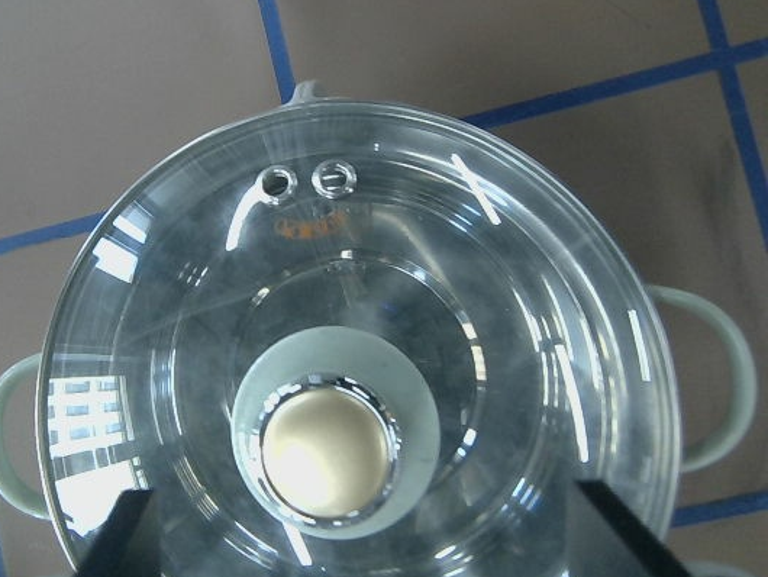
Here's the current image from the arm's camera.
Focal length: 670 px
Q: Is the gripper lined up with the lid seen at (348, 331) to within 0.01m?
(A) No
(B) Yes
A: A
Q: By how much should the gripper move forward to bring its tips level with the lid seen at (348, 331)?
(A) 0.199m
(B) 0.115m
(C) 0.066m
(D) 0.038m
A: C
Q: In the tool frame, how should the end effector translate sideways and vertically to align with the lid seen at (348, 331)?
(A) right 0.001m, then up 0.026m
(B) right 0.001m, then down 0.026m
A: A
